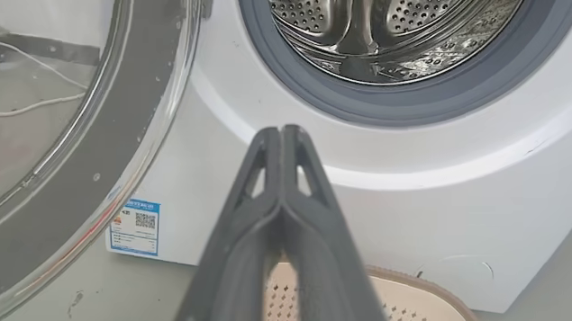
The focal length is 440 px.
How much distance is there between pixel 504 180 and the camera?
1.744 feet

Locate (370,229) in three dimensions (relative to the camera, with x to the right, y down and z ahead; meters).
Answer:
(0.111, 0.091, 0.597)

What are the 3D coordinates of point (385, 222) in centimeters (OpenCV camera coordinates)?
(13.0, 8.1, 58.8)

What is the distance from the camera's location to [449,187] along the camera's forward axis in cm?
54.3

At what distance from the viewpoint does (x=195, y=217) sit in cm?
60.4

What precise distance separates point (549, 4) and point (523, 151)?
17.1 cm

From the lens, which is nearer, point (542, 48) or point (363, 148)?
point (542, 48)

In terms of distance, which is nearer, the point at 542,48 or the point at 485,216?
the point at 542,48

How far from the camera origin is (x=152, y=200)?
1.931 ft

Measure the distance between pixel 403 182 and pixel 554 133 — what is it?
17.8cm

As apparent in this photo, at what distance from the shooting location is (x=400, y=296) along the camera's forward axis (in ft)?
1.883

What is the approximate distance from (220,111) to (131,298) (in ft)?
1.074

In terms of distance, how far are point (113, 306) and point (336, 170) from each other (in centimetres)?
36.6

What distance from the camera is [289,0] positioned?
2.569 feet

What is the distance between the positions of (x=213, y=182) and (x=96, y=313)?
0.839 ft

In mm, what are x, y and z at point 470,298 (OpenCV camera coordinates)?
(277, 208, 685)

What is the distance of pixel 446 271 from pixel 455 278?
2.1 cm

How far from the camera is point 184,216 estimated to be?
0.604m

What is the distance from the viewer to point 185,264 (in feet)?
2.239

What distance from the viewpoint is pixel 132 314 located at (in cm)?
63.5
